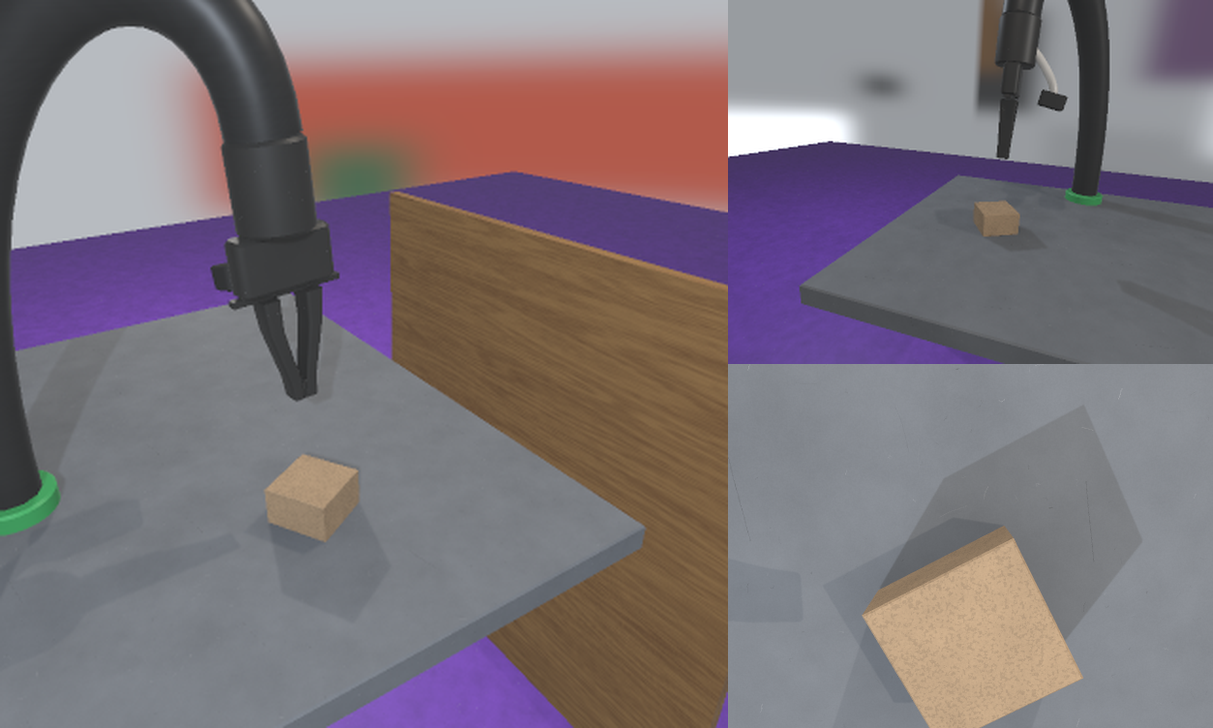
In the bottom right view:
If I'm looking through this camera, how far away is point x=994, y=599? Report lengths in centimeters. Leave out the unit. 19.1
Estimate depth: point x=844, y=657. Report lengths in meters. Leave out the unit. 0.237
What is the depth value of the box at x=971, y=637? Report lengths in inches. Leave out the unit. 7.6
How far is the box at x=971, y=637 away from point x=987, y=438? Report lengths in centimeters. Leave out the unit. 9.1
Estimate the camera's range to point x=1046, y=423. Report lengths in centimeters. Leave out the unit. 22.1
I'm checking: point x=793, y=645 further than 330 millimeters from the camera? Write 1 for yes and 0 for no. 0
